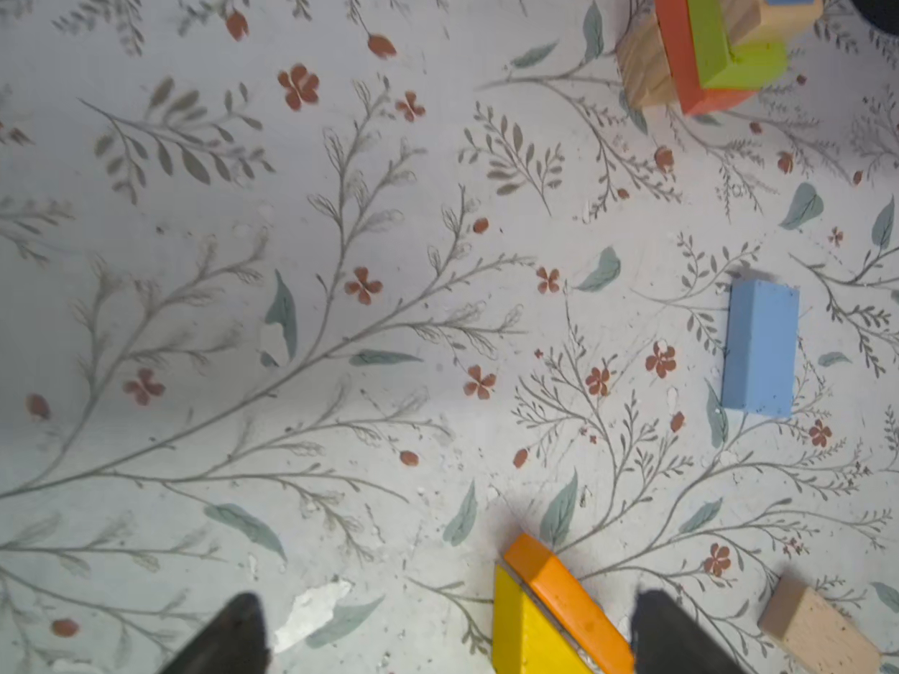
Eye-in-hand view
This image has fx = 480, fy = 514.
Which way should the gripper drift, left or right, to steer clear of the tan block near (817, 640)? left
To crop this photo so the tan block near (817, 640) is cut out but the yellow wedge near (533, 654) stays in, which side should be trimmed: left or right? right
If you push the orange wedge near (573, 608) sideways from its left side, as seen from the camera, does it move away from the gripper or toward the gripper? away from the gripper
